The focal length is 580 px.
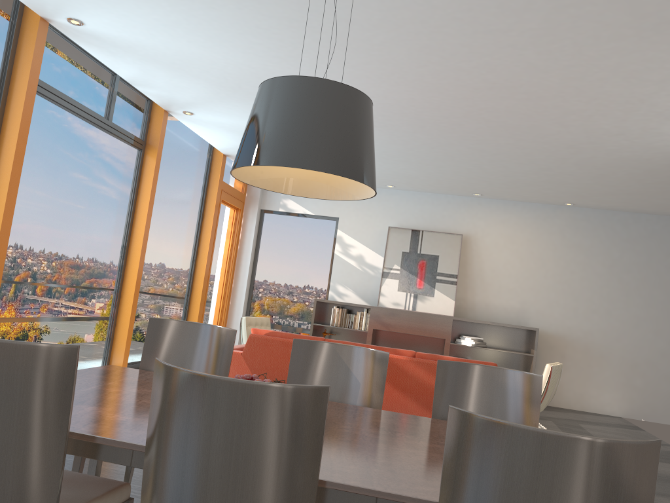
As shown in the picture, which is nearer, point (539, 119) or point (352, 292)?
point (539, 119)

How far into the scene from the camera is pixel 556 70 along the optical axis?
446 cm

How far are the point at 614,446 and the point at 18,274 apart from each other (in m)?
5.15

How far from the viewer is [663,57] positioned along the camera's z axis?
13.2 feet

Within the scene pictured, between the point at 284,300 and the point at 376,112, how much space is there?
15.7 feet

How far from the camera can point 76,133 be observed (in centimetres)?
566

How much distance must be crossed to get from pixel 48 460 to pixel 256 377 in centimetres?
80

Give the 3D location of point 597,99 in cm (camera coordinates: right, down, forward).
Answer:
(222, -124, 491)

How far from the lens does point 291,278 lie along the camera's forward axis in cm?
998

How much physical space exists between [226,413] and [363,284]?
27.4 ft

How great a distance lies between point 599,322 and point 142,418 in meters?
8.54

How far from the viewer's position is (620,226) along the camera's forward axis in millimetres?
9094

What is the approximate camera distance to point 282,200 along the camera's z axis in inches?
397

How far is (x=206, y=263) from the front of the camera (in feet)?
28.4

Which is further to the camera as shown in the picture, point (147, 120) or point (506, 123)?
point (147, 120)

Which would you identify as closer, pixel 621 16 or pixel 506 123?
pixel 621 16

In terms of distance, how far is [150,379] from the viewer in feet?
8.66

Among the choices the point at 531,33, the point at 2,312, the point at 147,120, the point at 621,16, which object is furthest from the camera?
the point at 147,120

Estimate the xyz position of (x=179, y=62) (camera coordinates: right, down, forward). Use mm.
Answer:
(-1430, -1691, 5340)

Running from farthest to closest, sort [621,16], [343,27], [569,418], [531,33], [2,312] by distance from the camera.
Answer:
[569,418] → [2,312] → [343,27] → [531,33] → [621,16]

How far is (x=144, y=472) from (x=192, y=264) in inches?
287

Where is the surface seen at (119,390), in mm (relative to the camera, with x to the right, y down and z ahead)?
(-855, 572, 2302)

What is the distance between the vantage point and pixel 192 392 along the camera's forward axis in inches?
54.4
